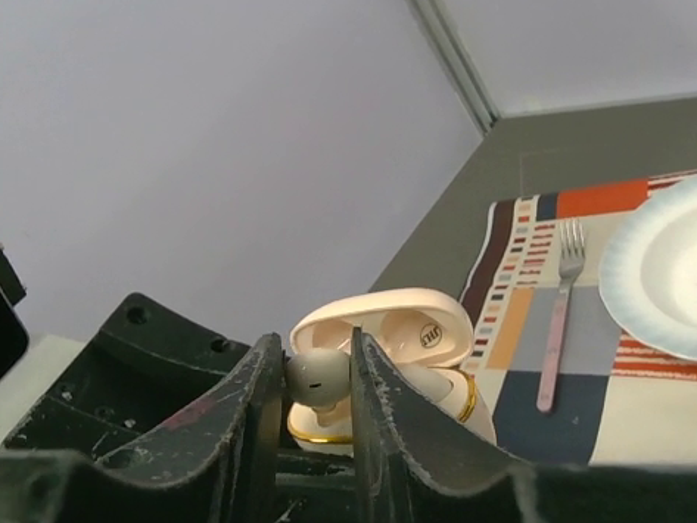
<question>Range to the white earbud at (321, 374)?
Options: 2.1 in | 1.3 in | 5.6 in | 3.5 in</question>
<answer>5.6 in</answer>
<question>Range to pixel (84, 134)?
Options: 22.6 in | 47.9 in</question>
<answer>22.6 in</answer>
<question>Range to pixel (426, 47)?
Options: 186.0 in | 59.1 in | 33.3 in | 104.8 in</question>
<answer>33.3 in</answer>
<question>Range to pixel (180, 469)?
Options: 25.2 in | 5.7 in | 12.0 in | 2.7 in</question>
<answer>2.7 in</answer>
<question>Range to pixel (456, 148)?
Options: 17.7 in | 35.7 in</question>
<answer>35.7 in</answer>
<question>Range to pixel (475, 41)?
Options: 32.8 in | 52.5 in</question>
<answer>32.8 in</answer>
